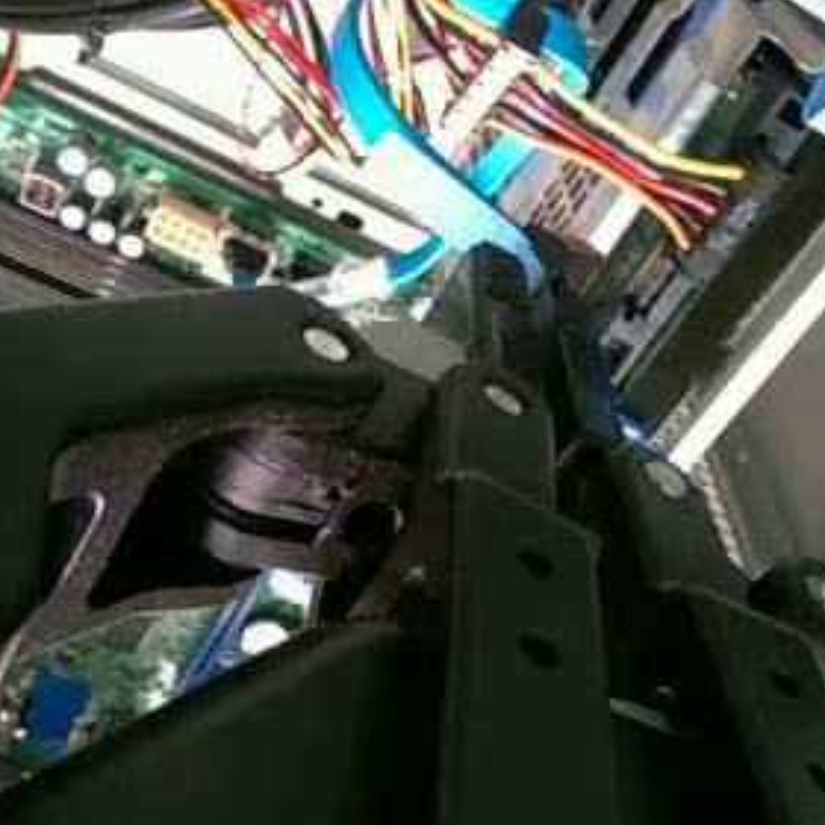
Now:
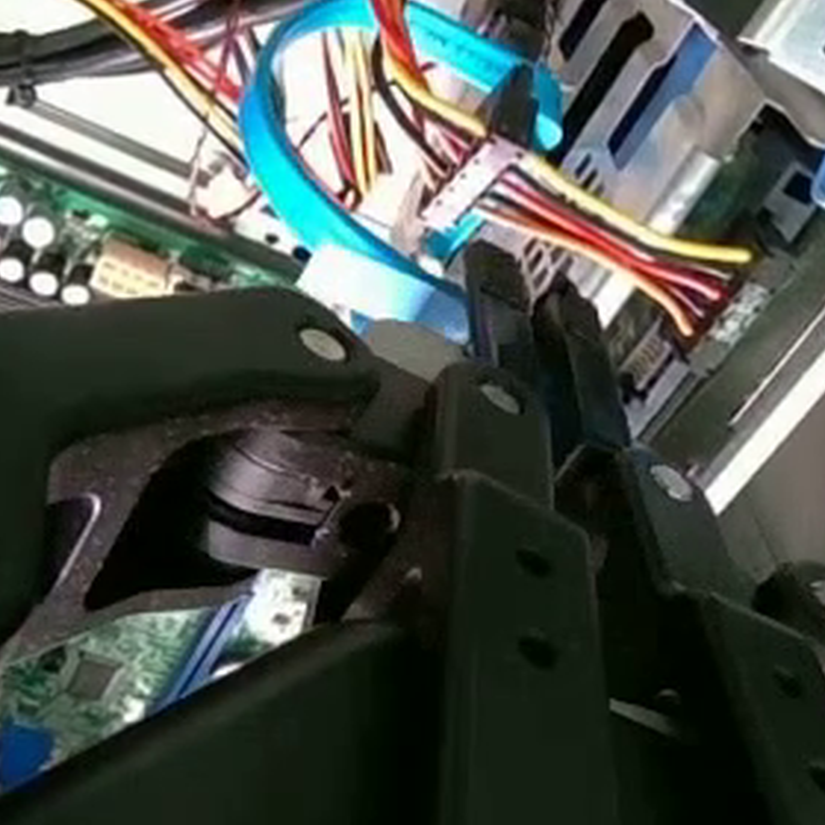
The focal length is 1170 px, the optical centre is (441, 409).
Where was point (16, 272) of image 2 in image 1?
[77, 220]
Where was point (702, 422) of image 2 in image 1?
[701, 340]
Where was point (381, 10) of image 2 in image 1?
out of view
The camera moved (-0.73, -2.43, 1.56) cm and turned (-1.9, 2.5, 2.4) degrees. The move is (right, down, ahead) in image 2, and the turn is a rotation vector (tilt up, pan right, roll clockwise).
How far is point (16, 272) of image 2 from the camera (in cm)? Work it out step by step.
Match in image 1: (77, 220)
Lens distortion: small
Without the rotation = (77, 220) rotated by (1.9, -2.5, -2.4) degrees = (9, 194)
Parallax in y = 194 - 272 = -78 px
Pixels from centre = 194 - 409 = -215 px
Depth = (focal length · move down - pixels from centre · move ahead) / parallax = (1170 · (-2.43) - (-215) · 1.56) / (-78) = (-2843.1 - (-335.4)) / (-78) = -2507.7 / (-78) = 32.1 cm
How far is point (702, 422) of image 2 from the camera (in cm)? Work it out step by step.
Match in image 1: (701, 340)
Lens distortion: small
Without the rotation = (701, 340) rotated by (1.9, -2.5, -2.4) degrees = (645, 292)
Parallax in y = 292 - 422 = -130 px
Pixels from centre = 292 - 409 = -117 px
Depth = (focal length · move down - pixels from centre · move ahead) / parallax = (1170 · (-2.43) - (-117) · 1.56) / (-130) = (-2843.1 - (-182.52)) / (-130) = -2660.58 / (-130) = 20.5 cm
